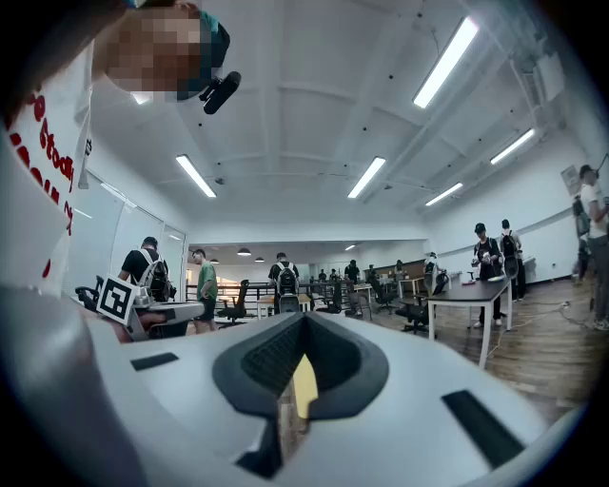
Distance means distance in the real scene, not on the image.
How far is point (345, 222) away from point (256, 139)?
3.10 m

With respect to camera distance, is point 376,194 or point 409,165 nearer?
point 409,165

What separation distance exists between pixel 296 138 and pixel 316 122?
508mm

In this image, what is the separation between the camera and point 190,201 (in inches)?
135.40

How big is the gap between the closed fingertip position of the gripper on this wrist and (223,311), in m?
3.33

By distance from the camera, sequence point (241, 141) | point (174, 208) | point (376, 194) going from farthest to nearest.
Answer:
point (376, 194), point (174, 208), point (241, 141)

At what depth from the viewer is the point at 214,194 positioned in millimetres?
2583

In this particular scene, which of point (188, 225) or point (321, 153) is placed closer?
point (321, 153)

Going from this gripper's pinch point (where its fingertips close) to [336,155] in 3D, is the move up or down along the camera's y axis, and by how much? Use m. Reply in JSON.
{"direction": "up", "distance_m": 1.930}

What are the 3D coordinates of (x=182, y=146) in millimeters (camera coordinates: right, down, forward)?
(-2481, -1967, 2100)

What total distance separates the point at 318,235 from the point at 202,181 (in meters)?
2.96

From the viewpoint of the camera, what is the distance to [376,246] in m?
5.60

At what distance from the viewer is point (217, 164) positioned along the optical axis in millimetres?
2796

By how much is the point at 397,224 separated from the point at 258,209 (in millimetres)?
4426

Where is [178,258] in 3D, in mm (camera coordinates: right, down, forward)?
(-3222, 437, 3027)

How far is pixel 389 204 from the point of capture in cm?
443.8

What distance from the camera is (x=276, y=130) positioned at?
2.25 metres

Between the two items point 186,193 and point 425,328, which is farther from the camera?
point 186,193

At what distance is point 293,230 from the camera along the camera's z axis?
383.8cm

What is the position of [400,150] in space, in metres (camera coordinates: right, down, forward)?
(2.080, -1.943, 2.424)

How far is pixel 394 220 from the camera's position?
431.1 centimetres

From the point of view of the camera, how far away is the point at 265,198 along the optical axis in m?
3.97

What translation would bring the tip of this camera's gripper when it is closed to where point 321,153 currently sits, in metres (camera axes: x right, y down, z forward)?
(0.401, -1.946, 2.693)

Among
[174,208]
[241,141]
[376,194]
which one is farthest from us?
[376,194]

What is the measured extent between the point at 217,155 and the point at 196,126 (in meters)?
0.77

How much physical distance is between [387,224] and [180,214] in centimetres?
609.3

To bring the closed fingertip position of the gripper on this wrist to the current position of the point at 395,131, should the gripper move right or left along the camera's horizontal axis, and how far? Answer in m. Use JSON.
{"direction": "right", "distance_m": 1.753}
